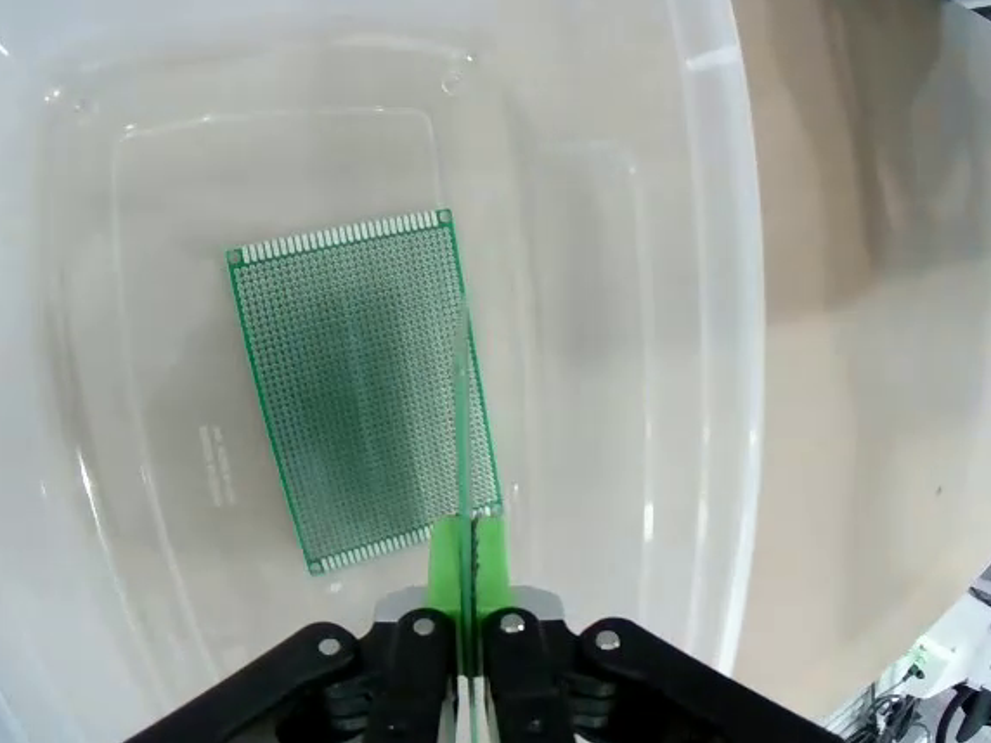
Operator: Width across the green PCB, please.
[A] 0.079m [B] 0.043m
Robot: [A]
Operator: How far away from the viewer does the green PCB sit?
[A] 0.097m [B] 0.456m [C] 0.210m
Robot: [C]
